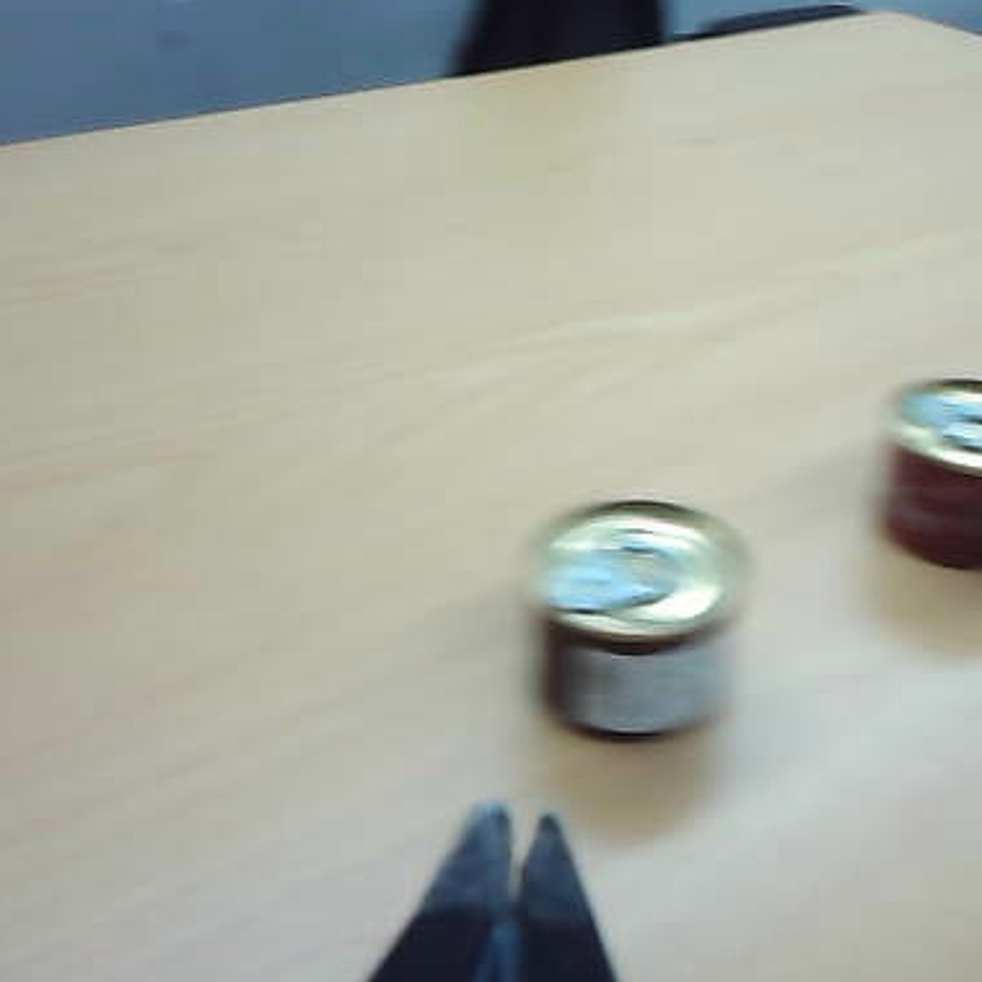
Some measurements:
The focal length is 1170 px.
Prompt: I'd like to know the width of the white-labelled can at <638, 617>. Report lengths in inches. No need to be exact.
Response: 2 in

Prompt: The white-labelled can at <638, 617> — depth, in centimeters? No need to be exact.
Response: 29 cm

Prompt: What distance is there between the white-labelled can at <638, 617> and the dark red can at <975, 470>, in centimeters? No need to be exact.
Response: 12 cm

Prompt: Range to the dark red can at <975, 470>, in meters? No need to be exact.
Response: 0.35 m

